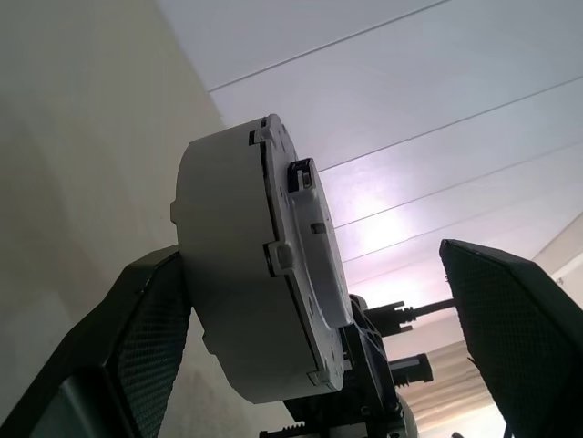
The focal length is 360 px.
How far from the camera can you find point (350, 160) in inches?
32.30

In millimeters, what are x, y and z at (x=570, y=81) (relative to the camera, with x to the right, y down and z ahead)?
(596, -296, 750)

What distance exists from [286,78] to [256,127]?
1.972 feet

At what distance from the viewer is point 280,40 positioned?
61.2cm

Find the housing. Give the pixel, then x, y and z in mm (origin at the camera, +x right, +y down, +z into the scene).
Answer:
[251,265], at (-9, 10, 84)

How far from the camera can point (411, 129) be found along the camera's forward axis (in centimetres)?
78.3

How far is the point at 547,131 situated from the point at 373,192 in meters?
0.428

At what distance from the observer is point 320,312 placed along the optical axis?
0.100 m

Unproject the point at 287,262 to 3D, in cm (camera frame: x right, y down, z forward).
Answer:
(-0.1, 1.0, 8.3)

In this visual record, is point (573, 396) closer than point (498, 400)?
Yes

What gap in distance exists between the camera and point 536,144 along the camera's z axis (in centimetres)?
84.5

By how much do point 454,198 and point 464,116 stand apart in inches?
8.90

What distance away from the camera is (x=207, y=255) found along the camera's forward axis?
0.087 m

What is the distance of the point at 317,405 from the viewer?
0.573 feet

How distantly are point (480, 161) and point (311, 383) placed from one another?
2.954ft

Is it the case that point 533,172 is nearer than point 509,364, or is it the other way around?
point 509,364

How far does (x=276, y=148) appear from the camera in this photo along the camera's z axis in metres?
0.098
